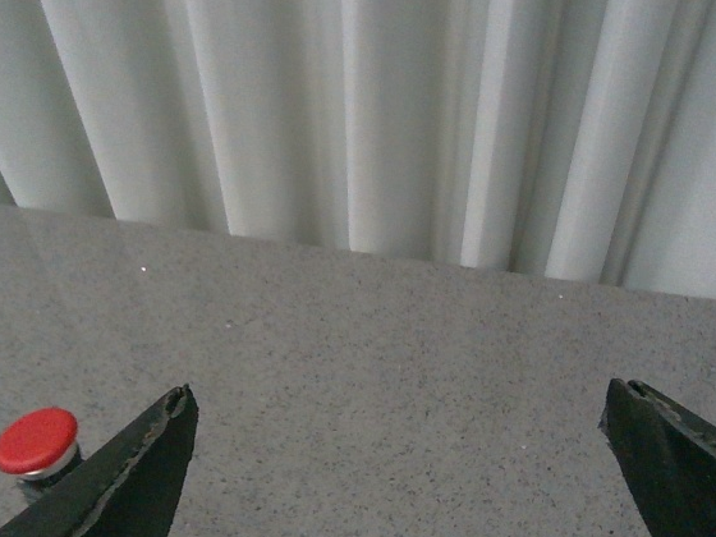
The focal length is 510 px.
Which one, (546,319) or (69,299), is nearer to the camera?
(546,319)

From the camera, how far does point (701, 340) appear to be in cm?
41.4

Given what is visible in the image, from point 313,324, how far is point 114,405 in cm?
17.0

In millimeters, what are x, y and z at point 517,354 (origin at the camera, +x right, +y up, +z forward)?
(126, -69, 406)

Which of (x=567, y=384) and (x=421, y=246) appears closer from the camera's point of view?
(x=567, y=384)

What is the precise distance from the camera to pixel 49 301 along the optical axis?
484 millimetres

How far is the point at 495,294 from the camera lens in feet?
1.553

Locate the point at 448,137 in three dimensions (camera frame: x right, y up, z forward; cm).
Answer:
(8.9, 12.9, 50.9)

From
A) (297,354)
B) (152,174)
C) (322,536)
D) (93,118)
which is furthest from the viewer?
(152,174)

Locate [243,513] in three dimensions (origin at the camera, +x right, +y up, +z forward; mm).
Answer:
(-69, -147, 298)

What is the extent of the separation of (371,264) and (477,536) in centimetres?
28.8

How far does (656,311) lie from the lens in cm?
44.6

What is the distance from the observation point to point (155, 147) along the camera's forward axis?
1.874 ft

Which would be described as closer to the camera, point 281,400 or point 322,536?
point 322,536

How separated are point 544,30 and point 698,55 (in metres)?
0.119

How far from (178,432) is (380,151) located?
0.429 m

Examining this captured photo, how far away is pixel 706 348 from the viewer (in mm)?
407

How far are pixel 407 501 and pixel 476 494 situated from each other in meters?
0.042

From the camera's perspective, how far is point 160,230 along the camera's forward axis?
0.591 m

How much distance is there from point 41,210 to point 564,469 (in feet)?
2.172

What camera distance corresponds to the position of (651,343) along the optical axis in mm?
412

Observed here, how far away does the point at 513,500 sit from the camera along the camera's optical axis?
0.989ft

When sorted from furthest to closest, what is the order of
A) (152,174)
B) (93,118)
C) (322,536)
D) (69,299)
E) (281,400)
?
(152,174) > (93,118) > (69,299) > (281,400) > (322,536)
